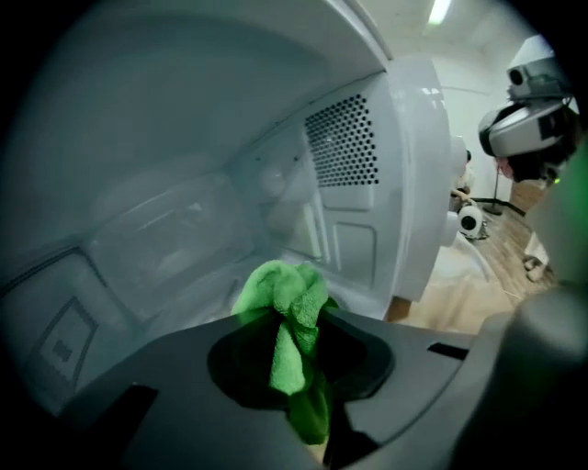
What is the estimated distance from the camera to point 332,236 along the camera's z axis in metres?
0.126

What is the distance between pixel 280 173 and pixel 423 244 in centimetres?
15.4

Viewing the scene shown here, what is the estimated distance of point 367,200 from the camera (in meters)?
0.086

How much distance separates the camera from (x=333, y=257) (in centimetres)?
13.8

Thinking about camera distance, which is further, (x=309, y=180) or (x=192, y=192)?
(x=192, y=192)

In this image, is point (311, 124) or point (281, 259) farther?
point (281, 259)

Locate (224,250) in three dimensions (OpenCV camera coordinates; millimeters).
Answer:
(-142, 28, 261)

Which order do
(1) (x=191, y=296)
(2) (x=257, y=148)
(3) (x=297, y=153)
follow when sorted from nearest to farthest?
(3) (x=297, y=153)
(2) (x=257, y=148)
(1) (x=191, y=296)

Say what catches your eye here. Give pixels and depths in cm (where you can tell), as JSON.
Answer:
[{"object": "bunched green cloth", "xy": [282, 295], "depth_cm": 8.7}, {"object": "glass turntable plate", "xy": [161, 229]}]

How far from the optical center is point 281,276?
9.1 cm

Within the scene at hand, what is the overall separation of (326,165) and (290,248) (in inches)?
4.86

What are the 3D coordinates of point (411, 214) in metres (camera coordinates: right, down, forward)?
(0.098, -0.018, 0.096)

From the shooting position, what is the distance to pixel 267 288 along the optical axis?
91 mm

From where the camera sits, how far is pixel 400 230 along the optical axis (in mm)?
78

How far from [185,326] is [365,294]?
237 millimetres

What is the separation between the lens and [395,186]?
6.9 cm

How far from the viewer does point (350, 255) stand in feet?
0.394

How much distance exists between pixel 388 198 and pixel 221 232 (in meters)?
0.270
